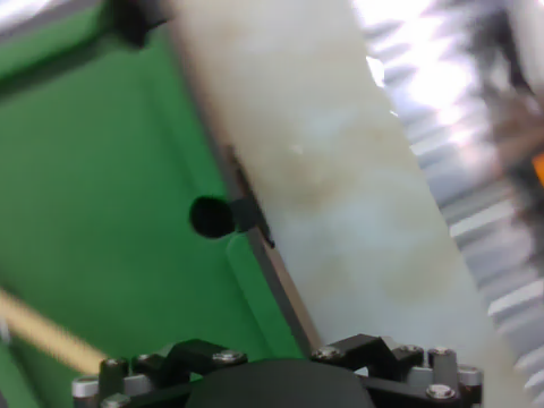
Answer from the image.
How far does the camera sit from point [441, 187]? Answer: 43.2 cm
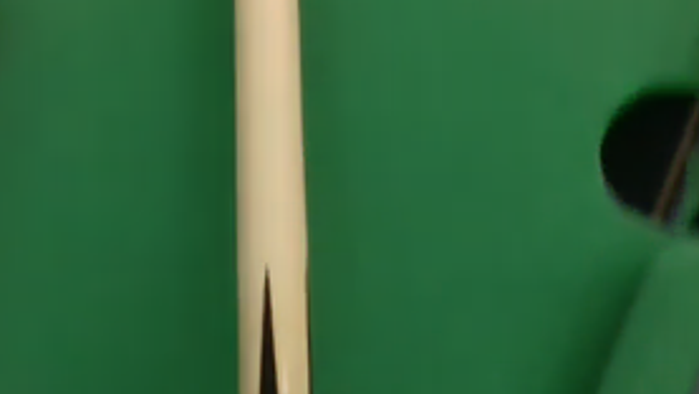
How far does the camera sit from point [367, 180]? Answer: 28.5 cm
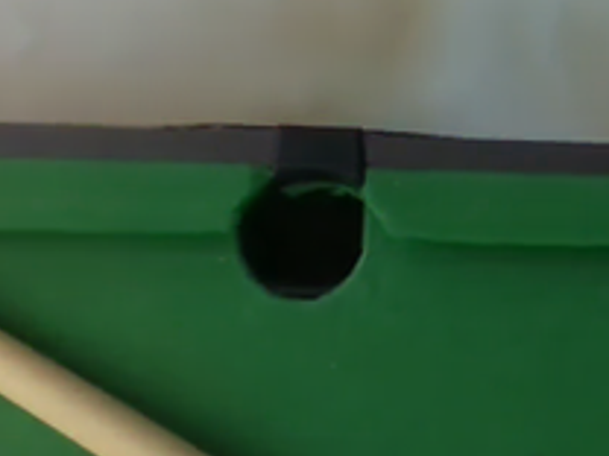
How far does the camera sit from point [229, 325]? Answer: 37.5 cm
